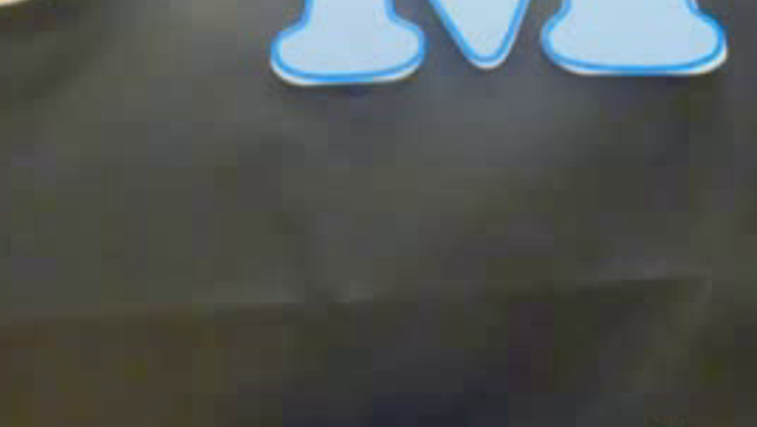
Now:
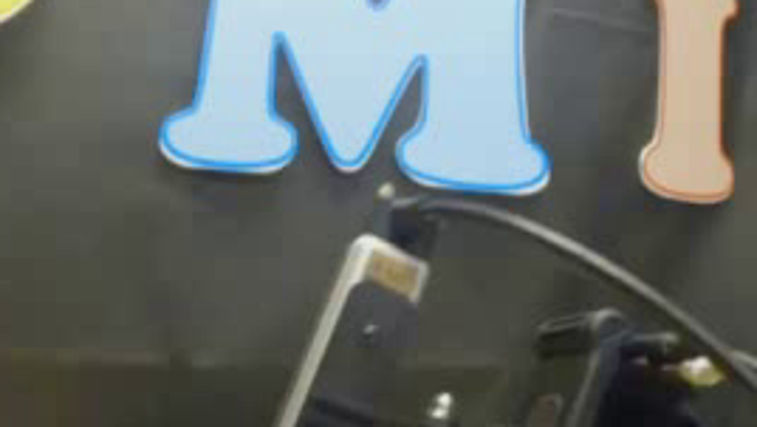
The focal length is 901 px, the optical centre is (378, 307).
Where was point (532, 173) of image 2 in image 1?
[706, 48]
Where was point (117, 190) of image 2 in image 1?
[235, 121]
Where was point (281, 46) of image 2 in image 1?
out of view
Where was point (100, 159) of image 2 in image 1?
[213, 91]
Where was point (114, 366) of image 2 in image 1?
[255, 311]
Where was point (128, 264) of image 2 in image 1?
[258, 199]
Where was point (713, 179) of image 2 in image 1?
out of view
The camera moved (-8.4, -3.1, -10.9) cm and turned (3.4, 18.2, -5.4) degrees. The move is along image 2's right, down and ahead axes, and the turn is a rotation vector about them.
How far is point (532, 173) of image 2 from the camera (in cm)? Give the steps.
In image 1: (706, 48)
Lens distortion: too large to triangulate
Depth by eye: about 86.4 cm
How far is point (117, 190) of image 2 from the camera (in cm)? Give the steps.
In image 1: (235, 121)
Lens distortion: too large to triangulate
Depth by eye: about 73.5 cm
